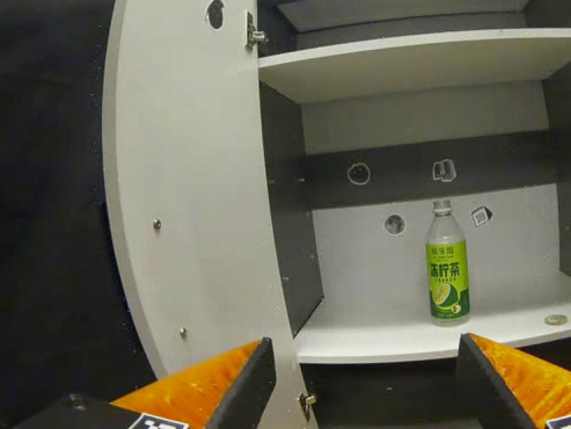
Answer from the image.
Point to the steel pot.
Not in the image
Of the spot at pixel (x=342, y=271) and the spot at pixel (x=452, y=409), which lies nearer to the camera?
The spot at pixel (x=452, y=409)
